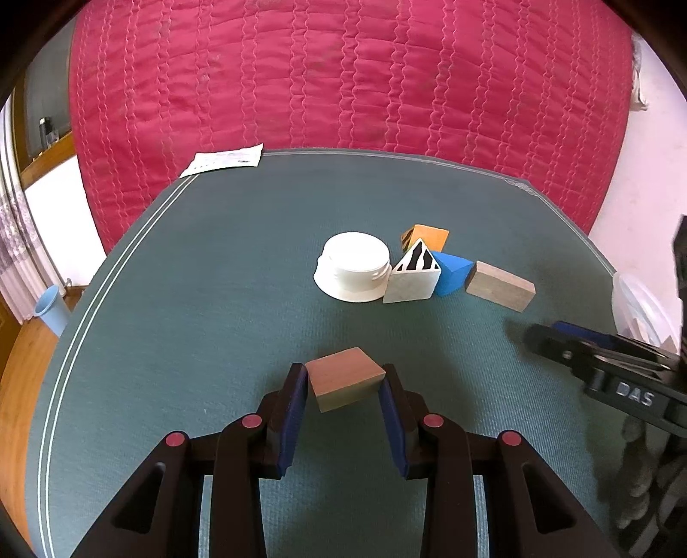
The surface at 131,191 is at a depth of 463 mm.
In camera coordinates, the surface at 344,486 has a depth of 110 mm.
Depth comparison of the surface at 517,164 and the surface at 451,259: the farther is the surface at 517,164.
Relative to the camera, the surface at 475,382 sits at a depth of 154 mm.
From the viewpoint of this photo, the surface at 312,252 is 232 mm away.
